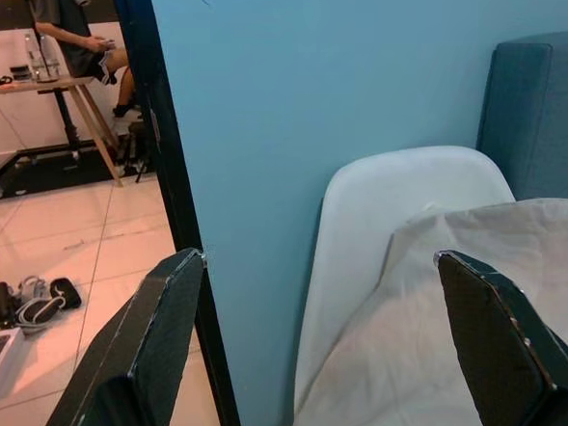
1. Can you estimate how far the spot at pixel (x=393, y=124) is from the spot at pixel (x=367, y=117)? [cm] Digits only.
4.1
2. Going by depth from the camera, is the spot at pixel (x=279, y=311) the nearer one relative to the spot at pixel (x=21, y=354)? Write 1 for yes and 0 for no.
1
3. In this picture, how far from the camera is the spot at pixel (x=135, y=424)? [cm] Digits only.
7.3
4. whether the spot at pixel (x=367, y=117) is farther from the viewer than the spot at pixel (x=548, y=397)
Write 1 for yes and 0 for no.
1
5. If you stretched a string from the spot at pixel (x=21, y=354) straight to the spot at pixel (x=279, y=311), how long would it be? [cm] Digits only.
112.1
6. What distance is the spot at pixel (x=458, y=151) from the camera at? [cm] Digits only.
52.2
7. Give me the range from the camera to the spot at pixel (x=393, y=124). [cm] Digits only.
50.2
